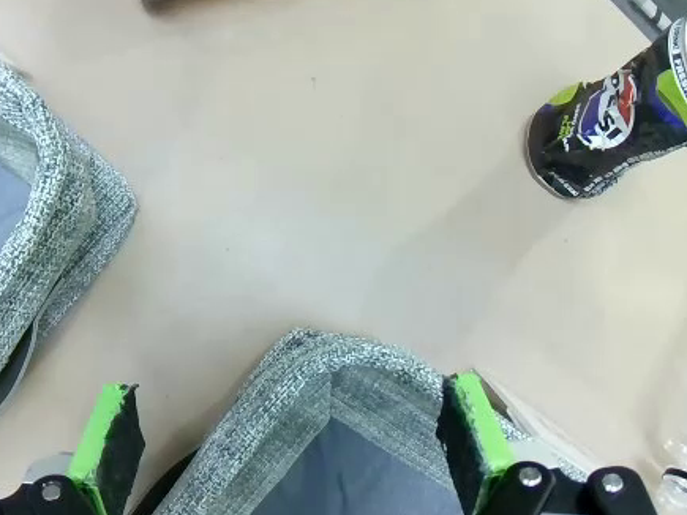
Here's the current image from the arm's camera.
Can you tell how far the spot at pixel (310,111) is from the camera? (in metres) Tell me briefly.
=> The spot at pixel (310,111) has a depth from the camera of 0.280 m.
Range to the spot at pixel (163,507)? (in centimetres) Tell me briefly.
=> From where the picture was taken, the spot at pixel (163,507) is about 18.4 cm away.
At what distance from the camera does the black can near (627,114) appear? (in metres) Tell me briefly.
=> The z-distance from the camera to the black can near (627,114) is 0.242 m.
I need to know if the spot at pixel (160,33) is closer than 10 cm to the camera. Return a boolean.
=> false
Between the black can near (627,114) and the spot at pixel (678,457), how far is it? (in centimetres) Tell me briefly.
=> distance from the spot at pixel (678,457) to the black can near (627,114) is roughly 23.9 cm
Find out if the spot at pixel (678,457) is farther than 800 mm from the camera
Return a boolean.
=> false
